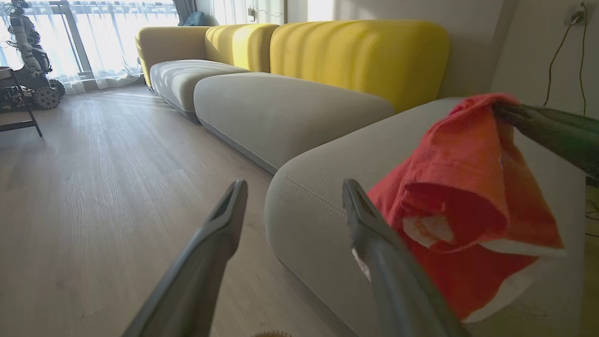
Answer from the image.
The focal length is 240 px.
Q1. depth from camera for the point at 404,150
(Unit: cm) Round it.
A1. approx. 56 cm

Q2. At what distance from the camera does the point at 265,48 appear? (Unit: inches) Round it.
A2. approx. 72 in

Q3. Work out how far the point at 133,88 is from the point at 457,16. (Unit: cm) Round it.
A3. approx. 348 cm

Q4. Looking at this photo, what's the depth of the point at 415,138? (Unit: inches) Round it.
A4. approx. 24 in

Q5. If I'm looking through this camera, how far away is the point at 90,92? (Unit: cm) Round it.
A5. approx. 286 cm

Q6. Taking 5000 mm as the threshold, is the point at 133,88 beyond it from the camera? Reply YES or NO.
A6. NO

